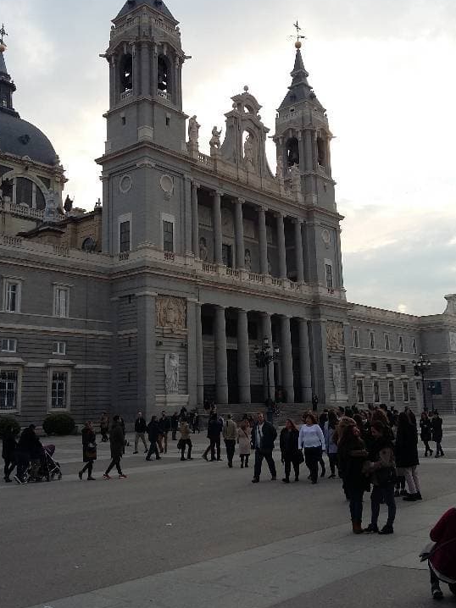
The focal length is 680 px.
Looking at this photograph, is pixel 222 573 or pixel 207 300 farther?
pixel 207 300

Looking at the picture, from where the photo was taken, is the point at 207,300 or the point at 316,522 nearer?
the point at 316,522

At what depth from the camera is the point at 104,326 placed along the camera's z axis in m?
47.5

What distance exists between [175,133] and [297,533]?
43771 millimetres

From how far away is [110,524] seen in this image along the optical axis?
12160mm

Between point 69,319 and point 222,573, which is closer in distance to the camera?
point 222,573

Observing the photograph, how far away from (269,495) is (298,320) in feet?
155

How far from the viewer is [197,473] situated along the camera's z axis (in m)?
20.8

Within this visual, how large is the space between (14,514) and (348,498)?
6711 mm

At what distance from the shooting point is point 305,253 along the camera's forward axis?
6608 centimetres

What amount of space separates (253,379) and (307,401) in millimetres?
5180

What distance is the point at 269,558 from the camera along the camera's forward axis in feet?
30.3

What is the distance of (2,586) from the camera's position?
322 inches

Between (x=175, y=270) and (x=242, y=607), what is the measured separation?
42175 millimetres

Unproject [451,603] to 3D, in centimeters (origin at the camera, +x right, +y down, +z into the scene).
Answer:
(231, 309, 712)

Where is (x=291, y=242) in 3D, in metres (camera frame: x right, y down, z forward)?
(6.31, -6.07, 67.05)

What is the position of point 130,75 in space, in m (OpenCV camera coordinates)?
(-7.55, -17.62, 52.01)

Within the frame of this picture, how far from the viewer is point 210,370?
181ft

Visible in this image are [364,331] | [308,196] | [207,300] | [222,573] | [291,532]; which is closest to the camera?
[222,573]

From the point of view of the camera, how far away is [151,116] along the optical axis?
162 ft

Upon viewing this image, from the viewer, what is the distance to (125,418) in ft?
151

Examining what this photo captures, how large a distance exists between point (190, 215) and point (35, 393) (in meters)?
17.9

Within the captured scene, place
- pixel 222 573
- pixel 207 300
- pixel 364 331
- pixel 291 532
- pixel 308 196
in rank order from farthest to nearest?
pixel 364 331
pixel 308 196
pixel 207 300
pixel 291 532
pixel 222 573
